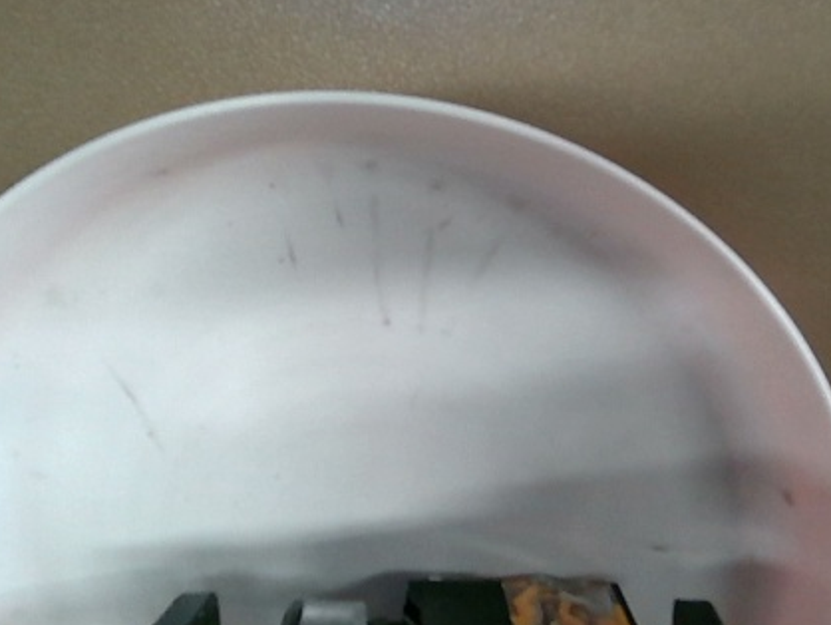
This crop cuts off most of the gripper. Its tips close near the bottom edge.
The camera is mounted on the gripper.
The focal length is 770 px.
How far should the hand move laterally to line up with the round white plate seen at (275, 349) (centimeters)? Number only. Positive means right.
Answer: -3.2
